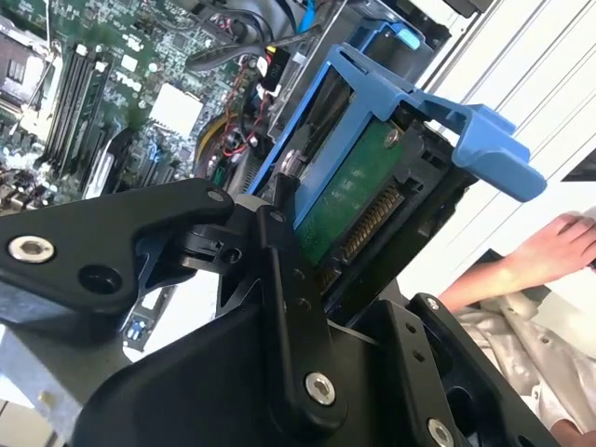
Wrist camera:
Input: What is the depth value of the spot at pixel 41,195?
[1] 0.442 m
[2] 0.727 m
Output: 1
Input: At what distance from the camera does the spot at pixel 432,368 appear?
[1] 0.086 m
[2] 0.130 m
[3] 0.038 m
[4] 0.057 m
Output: 1
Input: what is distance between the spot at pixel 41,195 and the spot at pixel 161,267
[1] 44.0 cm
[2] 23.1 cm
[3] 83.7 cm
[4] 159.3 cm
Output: 1
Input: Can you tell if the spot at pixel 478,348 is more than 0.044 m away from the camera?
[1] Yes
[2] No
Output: 1
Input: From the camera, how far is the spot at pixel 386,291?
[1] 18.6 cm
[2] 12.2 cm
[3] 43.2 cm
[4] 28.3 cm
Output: 2
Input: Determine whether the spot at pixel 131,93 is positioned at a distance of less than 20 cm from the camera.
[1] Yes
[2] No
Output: 2
